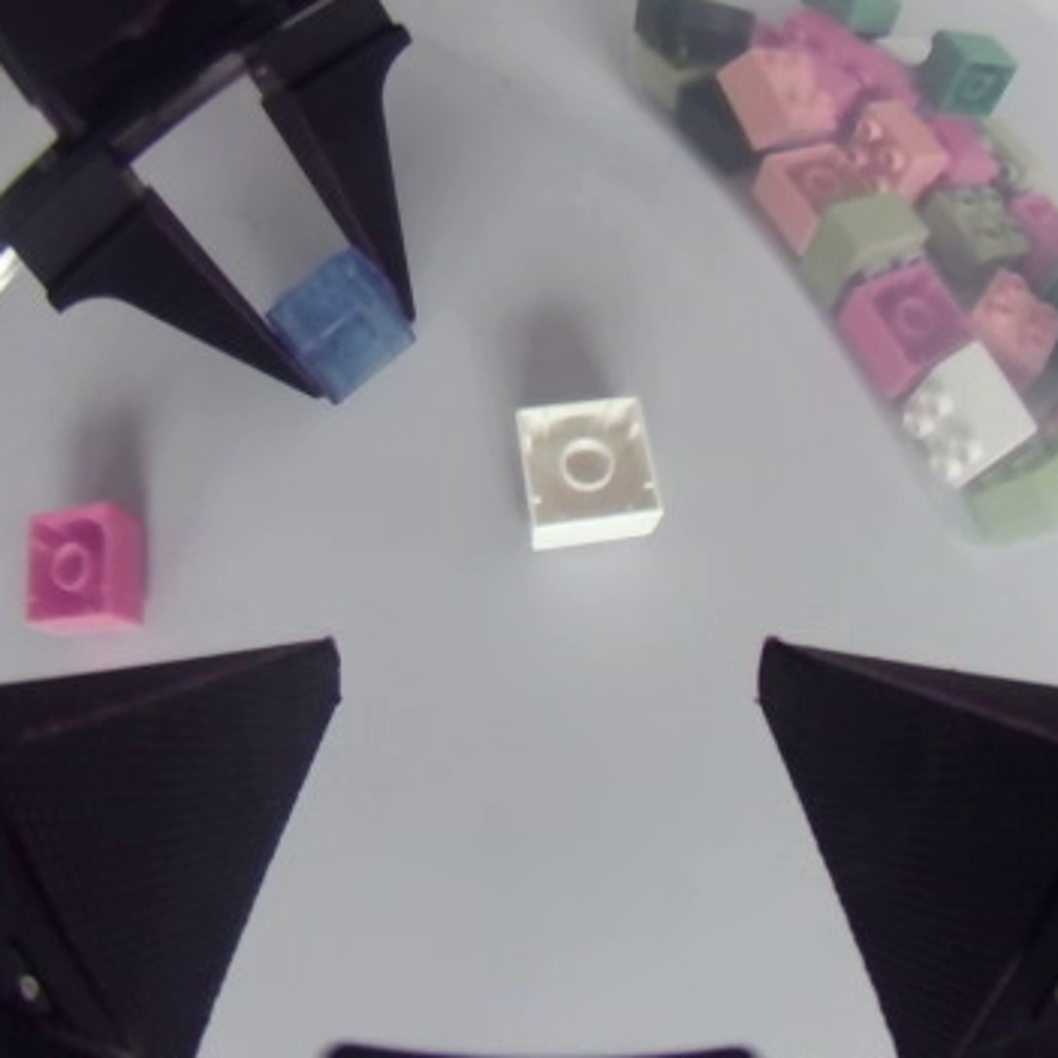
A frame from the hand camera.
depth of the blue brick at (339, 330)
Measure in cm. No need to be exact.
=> 17 centimeters, roughly.
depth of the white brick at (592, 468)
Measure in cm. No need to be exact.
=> 17 centimeters, roughly.
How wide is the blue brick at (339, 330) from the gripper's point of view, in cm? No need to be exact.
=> That'd be about 3 centimeters.
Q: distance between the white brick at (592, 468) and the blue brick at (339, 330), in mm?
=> It comes to 76 millimeters.
